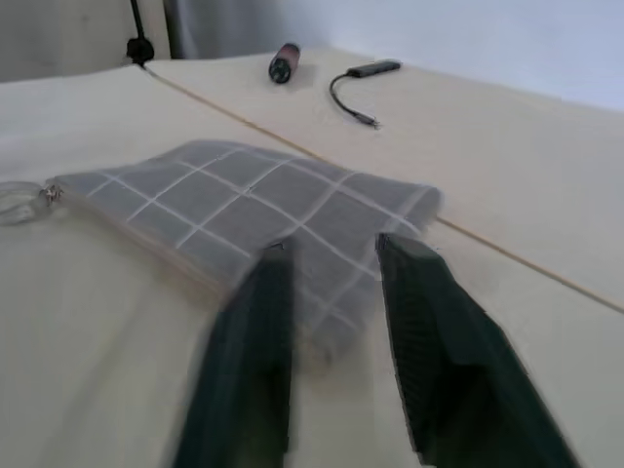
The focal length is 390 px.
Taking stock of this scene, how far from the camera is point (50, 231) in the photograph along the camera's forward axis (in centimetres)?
20.4

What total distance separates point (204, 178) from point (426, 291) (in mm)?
172

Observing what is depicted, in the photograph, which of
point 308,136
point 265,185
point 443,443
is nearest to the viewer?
point 443,443

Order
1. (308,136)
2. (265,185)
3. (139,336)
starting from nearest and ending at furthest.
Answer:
1. (139,336)
2. (265,185)
3. (308,136)

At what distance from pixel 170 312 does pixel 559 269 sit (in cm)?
19.6

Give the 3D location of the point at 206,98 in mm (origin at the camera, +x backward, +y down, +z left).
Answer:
(-429, -151, 113)

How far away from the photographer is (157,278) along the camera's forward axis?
0.178m

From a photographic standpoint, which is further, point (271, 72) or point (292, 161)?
point (271, 72)

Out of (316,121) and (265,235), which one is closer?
(265,235)

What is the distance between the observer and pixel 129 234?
189 mm

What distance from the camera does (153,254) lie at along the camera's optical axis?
18.9 cm

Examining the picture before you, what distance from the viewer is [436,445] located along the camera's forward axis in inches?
2.60

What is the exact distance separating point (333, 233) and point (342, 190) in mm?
37

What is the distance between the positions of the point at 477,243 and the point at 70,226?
8.90 inches

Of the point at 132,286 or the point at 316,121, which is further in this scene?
the point at 316,121

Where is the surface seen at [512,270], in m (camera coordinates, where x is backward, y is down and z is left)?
(-0.201, 0.019, -0.108)

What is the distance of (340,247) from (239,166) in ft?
0.296

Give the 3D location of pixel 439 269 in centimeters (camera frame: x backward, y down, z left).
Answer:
(-7.6, 0.7, -2.6)

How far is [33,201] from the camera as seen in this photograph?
219mm

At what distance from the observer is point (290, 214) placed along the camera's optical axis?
0.189 meters

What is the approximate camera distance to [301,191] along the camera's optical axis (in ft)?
0.681

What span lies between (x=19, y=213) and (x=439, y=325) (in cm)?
23.7

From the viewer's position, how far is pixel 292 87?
0.467 m
